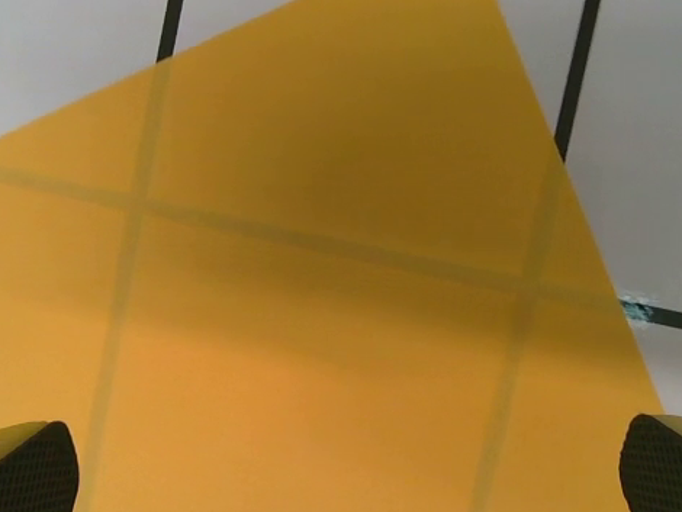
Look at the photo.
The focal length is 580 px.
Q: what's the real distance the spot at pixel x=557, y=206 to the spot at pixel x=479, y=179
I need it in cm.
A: 2.0 centimeters
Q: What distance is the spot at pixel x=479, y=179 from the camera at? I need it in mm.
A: 139 millimeters
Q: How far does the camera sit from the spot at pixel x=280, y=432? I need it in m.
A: 0.147 meters
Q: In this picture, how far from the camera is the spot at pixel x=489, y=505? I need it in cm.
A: 14.5 centimeters
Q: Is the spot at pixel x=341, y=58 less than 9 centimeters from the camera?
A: No
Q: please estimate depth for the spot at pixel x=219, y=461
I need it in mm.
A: 149 millimeters
